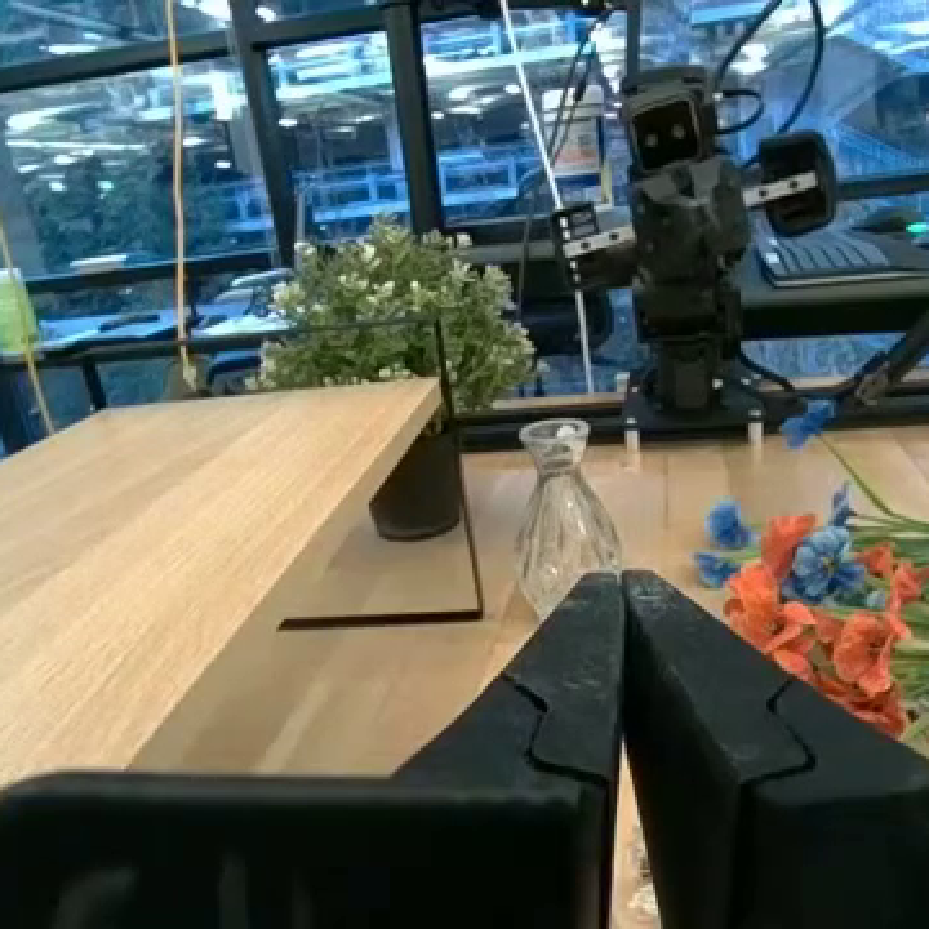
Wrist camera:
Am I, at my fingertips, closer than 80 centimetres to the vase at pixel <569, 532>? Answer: yes
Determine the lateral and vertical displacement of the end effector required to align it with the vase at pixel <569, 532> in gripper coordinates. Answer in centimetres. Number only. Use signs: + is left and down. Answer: -1.5, 13.2
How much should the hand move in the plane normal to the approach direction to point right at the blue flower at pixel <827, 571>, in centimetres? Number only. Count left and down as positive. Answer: -14.0, 13.0
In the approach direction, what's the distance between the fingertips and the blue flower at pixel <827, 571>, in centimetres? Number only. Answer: 27.4
